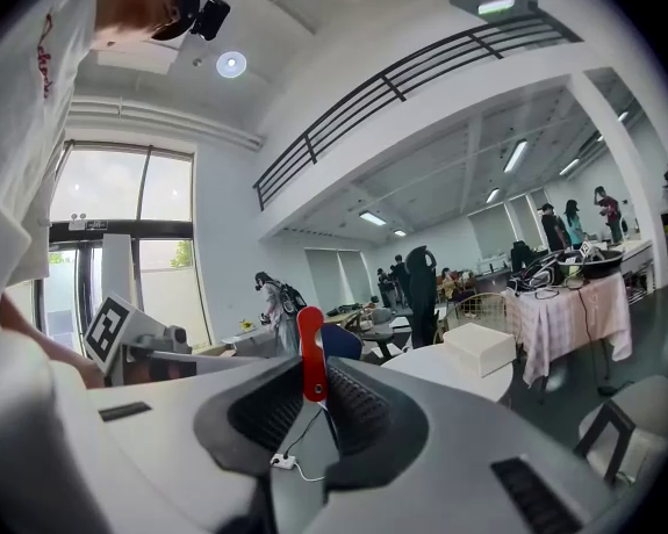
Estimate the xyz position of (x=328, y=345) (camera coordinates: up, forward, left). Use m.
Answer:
(-0.519, 1.092, 0.033)

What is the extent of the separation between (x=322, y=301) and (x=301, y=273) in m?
0.912

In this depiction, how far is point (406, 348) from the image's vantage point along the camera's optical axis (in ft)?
3.616

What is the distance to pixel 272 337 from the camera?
2546 millimetres

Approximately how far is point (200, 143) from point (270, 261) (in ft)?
10.087

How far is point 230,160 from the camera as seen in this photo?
3.212 m

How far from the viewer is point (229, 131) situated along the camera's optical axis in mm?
2948

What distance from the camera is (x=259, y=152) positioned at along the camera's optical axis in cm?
361.1

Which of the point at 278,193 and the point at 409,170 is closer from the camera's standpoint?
the point at 409,170

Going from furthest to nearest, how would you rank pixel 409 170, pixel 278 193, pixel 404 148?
pixel 278 193 > pixel 409 170 > pixel 404 148

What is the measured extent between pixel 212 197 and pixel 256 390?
146.89 inches

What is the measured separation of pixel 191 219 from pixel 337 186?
2.667 m

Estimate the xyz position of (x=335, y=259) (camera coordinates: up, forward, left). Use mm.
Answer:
(229, 5271, -36)

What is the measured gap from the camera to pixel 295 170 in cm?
285.8

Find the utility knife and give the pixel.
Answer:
[311,348]

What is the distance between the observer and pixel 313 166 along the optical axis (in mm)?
2370

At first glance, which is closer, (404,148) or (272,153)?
(404,148)

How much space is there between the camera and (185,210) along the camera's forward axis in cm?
252.1
